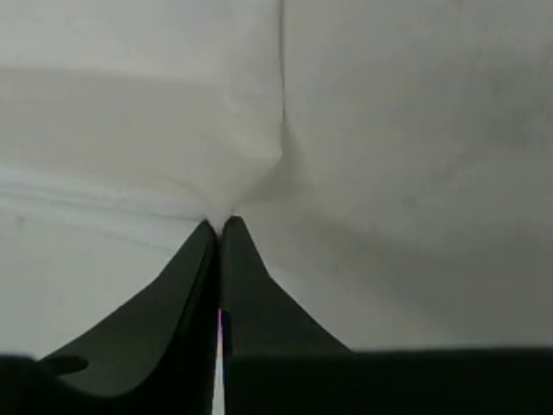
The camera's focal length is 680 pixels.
Operator: Check if the surface at 519,156 is closer to camera than the surface at 35,139.
Robot: yes
Operator: Please report the distance between the lens and the surface at 41,0. Use a full sentence.
Robot: Looking through the camera, the surface at 41,0 is about 22 cm away.
Operator: Camera distance of the surface at 536,64? Use a full sentence.
Robot: The distance from the camera to the surface at 536,64 is 14 cm.
Operator: Depth to the surface at 231,84, please. Tell me briefly.
Robot: The surface at 231,84 is at a depth of 18 cm.
Operator: Let me know the depth of the surface at 483,331. Use a full sentence.
Robot: Along the camera's viewing axis, the surface at 483,331 is 16 cm out.
Operator: How far does the surface at 473,42 lie from the point of view of this shot? Use a full sentence.
Robot: The surface at 473,42 lies at roughly 14 cm from the camera.
Operator: Taking depth into account, what's the distance between the surface at 473,42 and the surface at 483,331? Use a full sentence.
Robot: The surface at 483,331 lies at a distance from the surface at 473,42 of about 7 cm.
Operator: In three-dimensional space, how far apart are the surface at 519,156 and the surface at 231,84? Use a full sentence.
Robot: In the real scene, the surface at 519,156 and the surface at 231,84 are separated by 8 cm, point to point.
